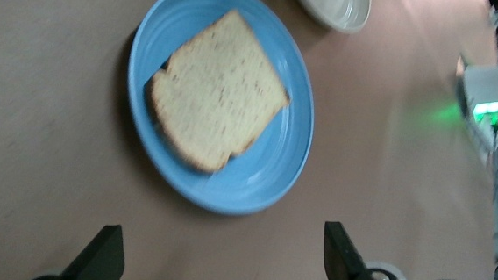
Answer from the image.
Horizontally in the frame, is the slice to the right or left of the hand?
Left

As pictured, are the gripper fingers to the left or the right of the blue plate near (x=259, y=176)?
Left

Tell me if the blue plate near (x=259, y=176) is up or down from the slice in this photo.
Down

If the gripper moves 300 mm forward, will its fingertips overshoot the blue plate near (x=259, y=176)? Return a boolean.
True

